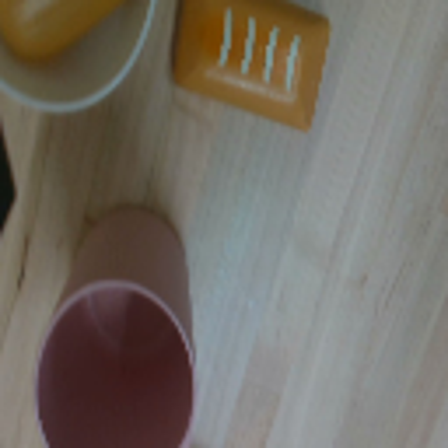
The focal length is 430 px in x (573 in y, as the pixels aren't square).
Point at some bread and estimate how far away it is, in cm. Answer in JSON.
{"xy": [253, 57], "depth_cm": 25.8}
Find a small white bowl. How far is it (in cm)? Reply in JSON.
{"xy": [92, 71], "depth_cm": 23.5}
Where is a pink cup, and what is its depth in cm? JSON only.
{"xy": [120, 341], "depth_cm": 30.6}
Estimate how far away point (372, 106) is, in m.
0.298
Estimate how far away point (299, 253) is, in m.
0.315
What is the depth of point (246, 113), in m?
0.291
